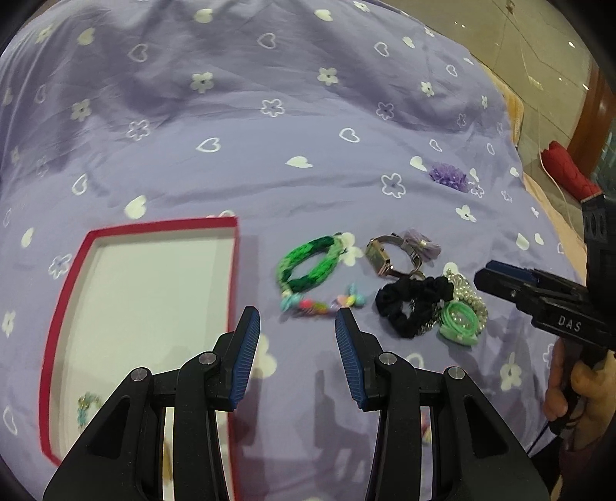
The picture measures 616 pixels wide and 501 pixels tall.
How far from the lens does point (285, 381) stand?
0.167m

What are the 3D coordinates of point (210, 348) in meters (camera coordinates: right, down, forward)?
(-0.074, 0.080, 0.180)

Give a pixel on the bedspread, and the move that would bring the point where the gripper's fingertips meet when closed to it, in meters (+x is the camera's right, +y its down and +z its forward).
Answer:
(270,174), offset (-0.036, -0.142, 0.177)

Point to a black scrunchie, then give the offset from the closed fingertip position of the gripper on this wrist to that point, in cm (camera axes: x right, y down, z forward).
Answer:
(408, 305), offset (10.6, 1.4, 7.5)

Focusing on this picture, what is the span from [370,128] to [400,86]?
144mm

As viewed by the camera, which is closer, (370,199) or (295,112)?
(370,199)

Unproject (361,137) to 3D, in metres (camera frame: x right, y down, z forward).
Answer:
(0.120, -0.217, 0.395)

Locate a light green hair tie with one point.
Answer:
(458, 324)

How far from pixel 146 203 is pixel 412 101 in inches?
21.89

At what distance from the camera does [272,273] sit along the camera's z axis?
232 mm

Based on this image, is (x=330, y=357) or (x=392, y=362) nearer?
(x=392, y=362)

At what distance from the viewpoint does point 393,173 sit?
0.323 m

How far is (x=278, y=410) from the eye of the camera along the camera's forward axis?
152 millimetres

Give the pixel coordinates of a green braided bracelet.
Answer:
[308,266]

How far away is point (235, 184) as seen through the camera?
0.295 metres

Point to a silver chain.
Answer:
(470, 293)

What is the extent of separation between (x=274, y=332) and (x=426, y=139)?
1.745ft

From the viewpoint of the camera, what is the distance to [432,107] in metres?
0.416

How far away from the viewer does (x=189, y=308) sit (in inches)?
7.94

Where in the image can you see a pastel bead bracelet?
(320,305)

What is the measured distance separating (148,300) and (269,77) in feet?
1.378

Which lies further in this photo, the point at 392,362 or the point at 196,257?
the point at 196,257

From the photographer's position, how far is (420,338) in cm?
19.6
